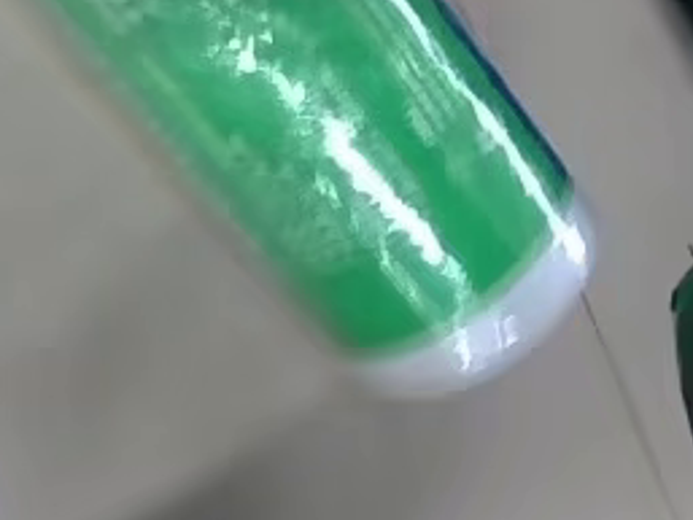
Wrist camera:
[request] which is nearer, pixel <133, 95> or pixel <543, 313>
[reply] pixel <133, 95>
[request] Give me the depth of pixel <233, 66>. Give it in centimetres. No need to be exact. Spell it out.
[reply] sixteen centimetres
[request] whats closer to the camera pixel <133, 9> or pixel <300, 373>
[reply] pixel <133, 9>
